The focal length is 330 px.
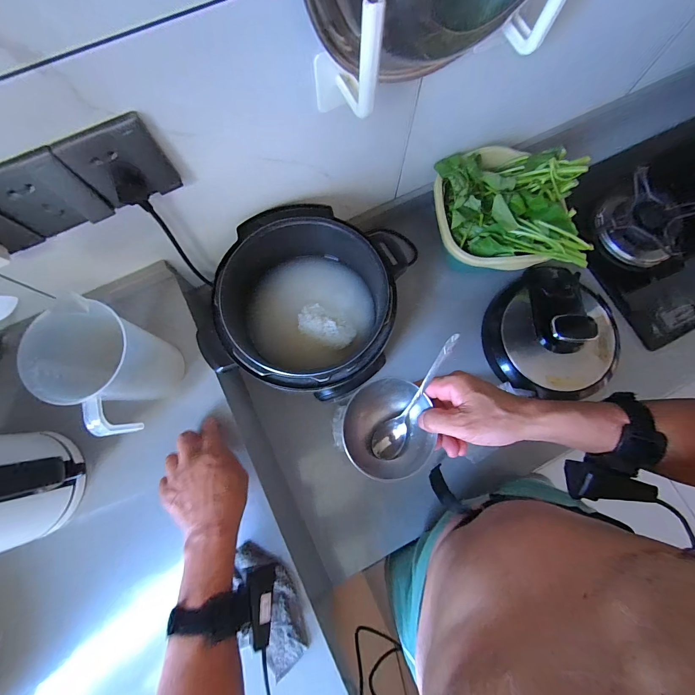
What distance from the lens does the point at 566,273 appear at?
25.37 inches

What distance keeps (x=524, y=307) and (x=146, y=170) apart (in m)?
0.672

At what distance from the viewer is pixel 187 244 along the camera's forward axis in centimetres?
51.9

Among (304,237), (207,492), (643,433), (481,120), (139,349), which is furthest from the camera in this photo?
(481,120)

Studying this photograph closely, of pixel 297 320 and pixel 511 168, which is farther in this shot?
pixel 511 168

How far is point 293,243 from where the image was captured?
0.519m

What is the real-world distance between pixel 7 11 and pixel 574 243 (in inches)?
62.41

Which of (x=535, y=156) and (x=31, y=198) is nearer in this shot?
(x=31, y=198)

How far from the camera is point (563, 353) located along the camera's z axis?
621 mm

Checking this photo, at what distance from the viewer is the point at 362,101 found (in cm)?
35.6

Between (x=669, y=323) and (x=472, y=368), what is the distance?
481 mm

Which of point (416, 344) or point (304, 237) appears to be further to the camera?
point (416, 344)

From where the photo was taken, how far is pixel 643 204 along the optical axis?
698 mm

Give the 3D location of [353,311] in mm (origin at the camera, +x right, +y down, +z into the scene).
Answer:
(10, -61, 552)

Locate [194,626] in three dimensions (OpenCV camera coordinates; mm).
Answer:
(-146, 267, 311)

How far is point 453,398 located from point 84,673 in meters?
0.977

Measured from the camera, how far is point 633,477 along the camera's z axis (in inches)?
13.13

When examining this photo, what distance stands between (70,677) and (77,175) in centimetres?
97.2

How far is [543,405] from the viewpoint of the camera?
1.074 ft

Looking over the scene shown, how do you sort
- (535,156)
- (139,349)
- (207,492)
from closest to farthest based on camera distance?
(207,492), (139,349), (535,156)

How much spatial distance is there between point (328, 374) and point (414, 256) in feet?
1.221

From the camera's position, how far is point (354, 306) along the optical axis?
55.2 centimetres

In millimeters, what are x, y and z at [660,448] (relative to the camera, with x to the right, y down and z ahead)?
(301, 97, 313)
